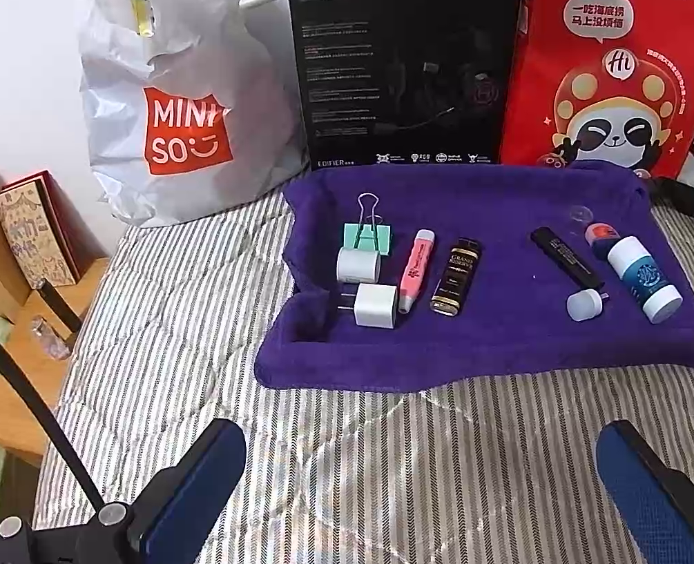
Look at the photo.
- What's the camera depth reading for pixel 174,445? Use inches. Reply in plain English.
- It's about 11.2 in away.
- Depth estimate for pixel 71,436, please. Use inches. Reply in plain English.
- Depth: 11.7 in.
- how far away is pixel 680,319 from pixel 208,193
Use inches. Reply in plain English.
- Approximately 17.9 in.
- Please tell me the depth of pixel 407,192 as seen from the camera. Use inches. Reply in plain English.
- It's about 16.1 in away.
